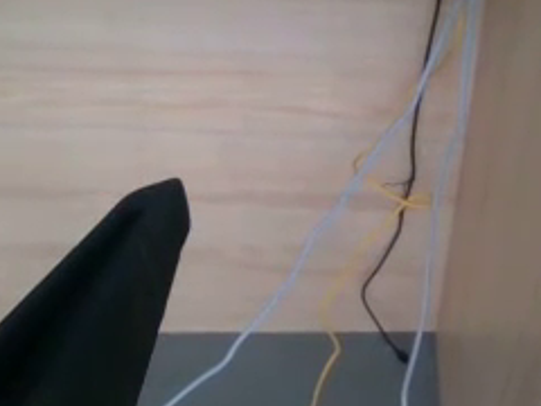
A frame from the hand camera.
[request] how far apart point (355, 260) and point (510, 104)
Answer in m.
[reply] From point (355, 260) to point (510, 104) it is 0.486m.
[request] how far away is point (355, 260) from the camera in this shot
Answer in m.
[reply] From the lens, point (355, 260) is about 1.086m away.
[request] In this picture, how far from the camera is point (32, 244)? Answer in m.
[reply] From the lens, point (32, 244) is about 1.134m away.
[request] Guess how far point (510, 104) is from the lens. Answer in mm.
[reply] Seen from the camera, point (510, 104) lies at a depth of 641mm.
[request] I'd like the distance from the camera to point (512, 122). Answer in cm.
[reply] Looking through the camera, point (512, 122) is about 63.0cm away.
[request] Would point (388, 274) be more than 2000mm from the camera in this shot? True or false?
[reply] false
